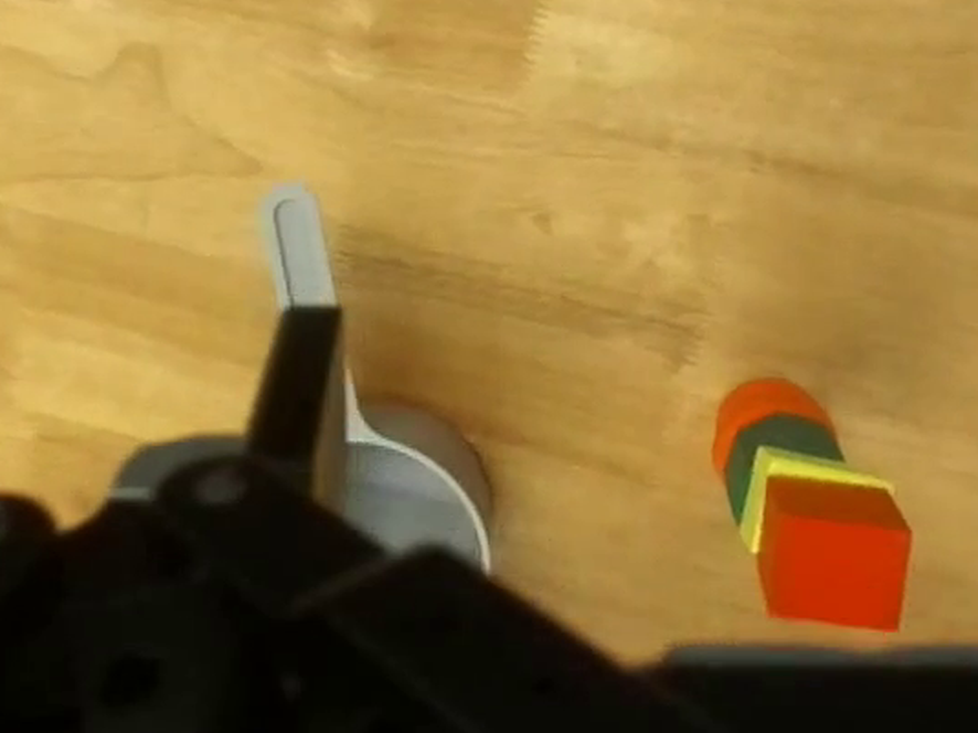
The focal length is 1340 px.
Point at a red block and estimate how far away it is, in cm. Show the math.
Location: (830, 562)
Endpoints: (760, 544), (907, 561)
Size in pixels = √((907 − 760)² + (561 − 544)²) = 148 px
Physical size ≈ 3.6 cm
Distance = focal length × physical size ÷ size in pixels = 1340 × 3.6 ÷ 148 = 32.6 cm
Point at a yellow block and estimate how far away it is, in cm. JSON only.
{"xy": [774, 465], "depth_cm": 37.2}
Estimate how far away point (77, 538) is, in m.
0.116
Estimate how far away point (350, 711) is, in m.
0.092
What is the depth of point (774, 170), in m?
0.464
